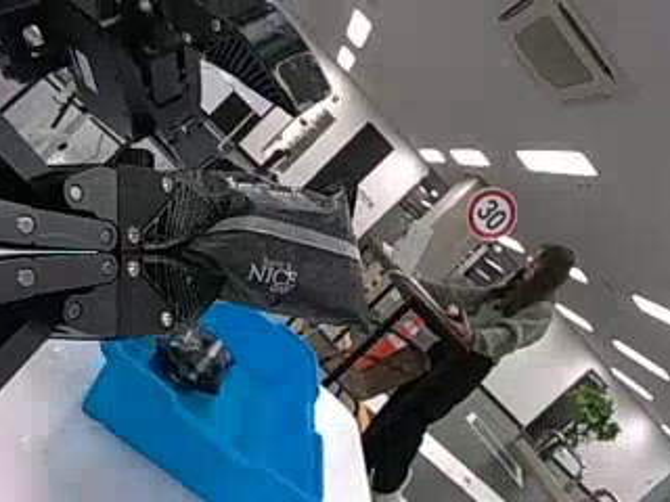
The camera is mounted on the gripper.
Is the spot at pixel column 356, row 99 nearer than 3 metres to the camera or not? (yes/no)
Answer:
No
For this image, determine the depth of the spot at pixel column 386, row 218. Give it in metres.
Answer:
6.76
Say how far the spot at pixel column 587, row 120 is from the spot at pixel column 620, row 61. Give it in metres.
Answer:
0.69
